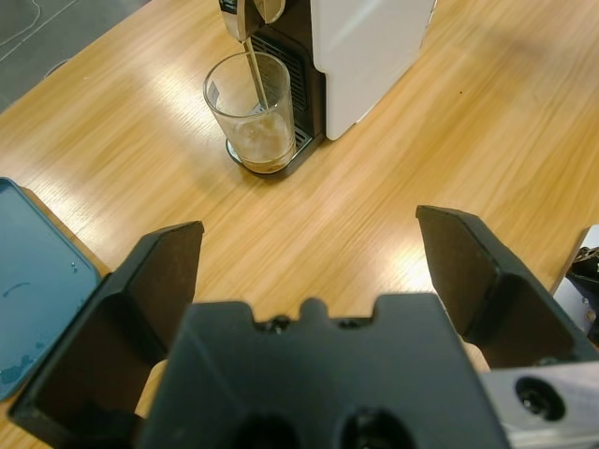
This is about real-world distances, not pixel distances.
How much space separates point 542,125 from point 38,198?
61.6 centimetres

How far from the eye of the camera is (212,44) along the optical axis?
403mm

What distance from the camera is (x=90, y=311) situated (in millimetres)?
67

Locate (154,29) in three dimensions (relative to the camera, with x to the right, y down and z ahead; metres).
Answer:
(-0.232, -0.328, 0.421)

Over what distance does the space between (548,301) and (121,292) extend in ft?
0.345

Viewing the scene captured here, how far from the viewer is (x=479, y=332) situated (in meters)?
0.083

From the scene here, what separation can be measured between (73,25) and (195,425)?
245.0 centimetres

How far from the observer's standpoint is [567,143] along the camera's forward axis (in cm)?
31.9

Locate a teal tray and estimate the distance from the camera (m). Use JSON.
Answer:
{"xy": [33, 290], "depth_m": 0.293}

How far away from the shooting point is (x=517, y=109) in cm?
33.8

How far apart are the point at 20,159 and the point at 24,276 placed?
0.560 feet

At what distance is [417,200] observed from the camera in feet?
1.003

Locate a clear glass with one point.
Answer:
(254,113)

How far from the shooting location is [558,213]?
292 millimetres

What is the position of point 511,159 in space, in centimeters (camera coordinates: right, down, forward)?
(23.5, -9.5, 31.6)

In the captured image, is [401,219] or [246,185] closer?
[401,219]

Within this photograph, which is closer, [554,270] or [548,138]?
[554,270]

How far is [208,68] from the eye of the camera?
38.8cm

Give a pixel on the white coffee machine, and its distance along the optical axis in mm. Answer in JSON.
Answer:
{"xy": [360, 51], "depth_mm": 251}

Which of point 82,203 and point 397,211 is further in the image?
point 82,203
